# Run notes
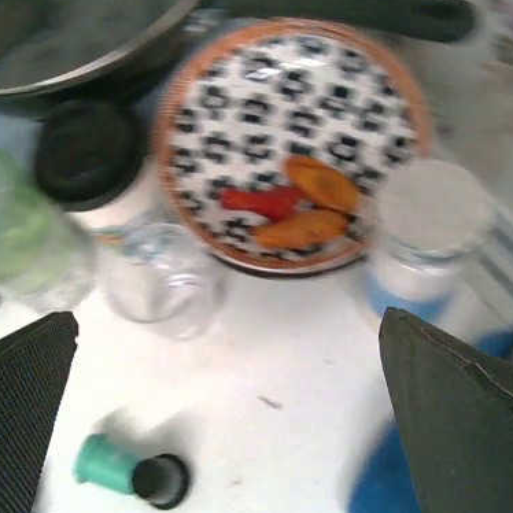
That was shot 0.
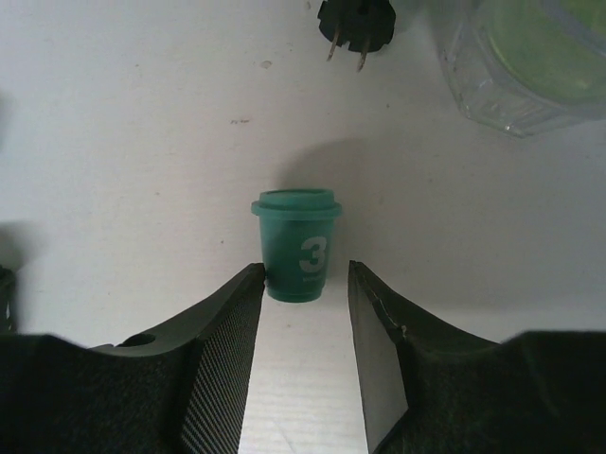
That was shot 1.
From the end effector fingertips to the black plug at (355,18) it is 0.10 metres.
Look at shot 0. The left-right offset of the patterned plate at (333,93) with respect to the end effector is 0.09 metres to the right.
